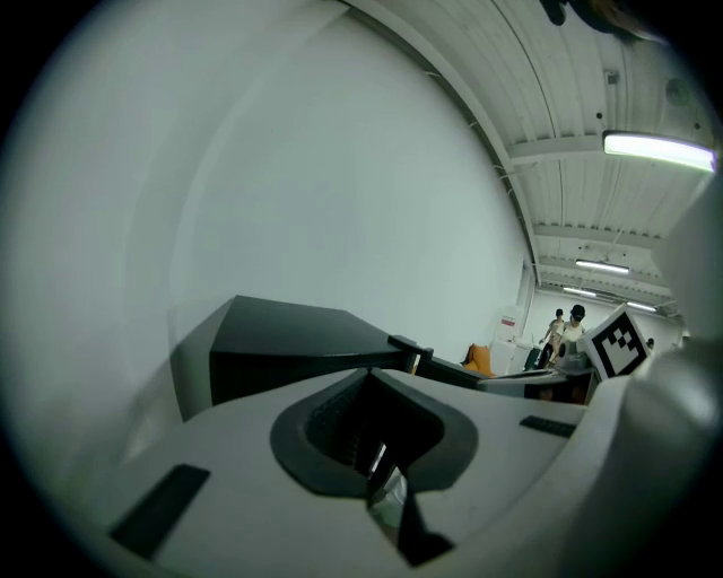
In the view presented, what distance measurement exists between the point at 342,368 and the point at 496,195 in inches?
81.63

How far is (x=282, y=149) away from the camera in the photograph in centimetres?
41.9

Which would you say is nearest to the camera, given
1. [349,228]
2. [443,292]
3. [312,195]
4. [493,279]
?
[312,195]

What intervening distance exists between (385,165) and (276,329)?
0.740 m

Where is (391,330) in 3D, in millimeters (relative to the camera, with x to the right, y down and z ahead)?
(137, 204, 814)

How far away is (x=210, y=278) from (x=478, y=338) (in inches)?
80.34

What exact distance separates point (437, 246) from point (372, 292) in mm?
496

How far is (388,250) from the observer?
71.6 centimetres

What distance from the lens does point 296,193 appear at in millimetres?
478

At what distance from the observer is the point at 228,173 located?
0.352m

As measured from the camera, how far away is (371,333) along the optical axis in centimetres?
42.1

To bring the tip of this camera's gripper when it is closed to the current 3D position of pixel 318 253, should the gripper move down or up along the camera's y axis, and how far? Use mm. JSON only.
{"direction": "up", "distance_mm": 172}

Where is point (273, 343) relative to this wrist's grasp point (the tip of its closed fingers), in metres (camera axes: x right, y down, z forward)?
(-0.141, 0.029, 0.120)

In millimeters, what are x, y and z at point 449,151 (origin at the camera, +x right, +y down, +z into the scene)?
(548, -879, 853)

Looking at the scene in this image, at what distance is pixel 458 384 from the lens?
0.271 meters

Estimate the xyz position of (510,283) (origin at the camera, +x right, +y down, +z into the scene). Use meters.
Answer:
(2.000, -0.064, 1.913)

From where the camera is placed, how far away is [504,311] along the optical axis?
6.074 feet

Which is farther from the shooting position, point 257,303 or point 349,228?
point 349,228

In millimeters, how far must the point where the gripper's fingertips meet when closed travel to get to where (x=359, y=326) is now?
357

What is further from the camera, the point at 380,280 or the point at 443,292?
the point at 443,292

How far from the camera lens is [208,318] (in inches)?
15.23

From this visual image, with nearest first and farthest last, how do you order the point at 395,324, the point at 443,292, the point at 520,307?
the point at 395,324, the point at 443,292, the point at 520,307

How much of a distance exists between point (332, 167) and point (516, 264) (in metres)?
2.835

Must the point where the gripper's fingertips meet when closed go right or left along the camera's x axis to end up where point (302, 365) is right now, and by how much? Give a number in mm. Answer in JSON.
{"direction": "left", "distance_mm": 95}

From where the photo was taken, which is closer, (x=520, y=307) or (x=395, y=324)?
(x=395, y=324)

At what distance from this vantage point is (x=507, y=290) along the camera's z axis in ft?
6.211

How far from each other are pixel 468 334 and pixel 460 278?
1.973 ft
